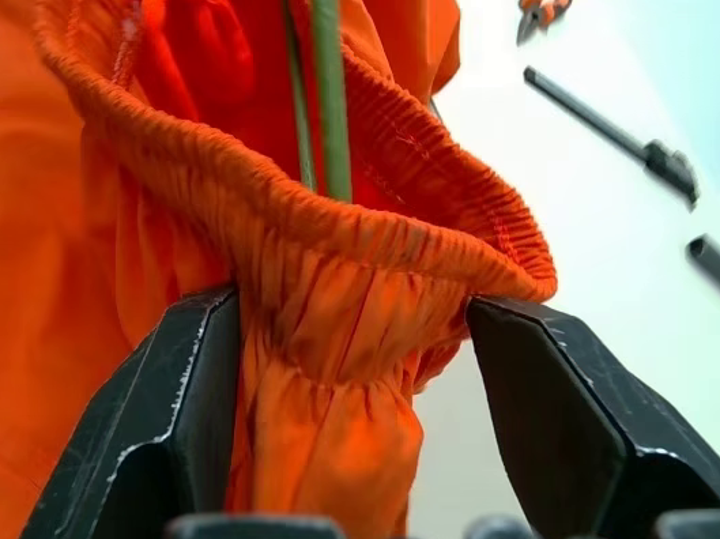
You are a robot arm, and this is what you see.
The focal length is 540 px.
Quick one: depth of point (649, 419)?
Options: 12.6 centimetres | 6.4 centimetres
6.4 centimetres

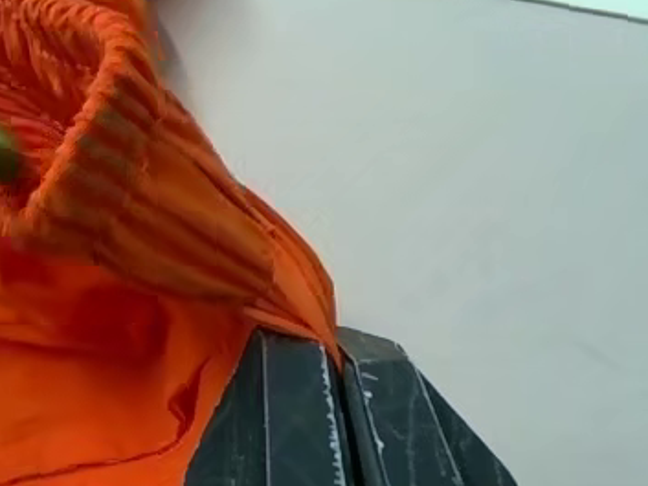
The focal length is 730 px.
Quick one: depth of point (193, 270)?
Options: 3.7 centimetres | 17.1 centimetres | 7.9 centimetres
7.9 centimetres

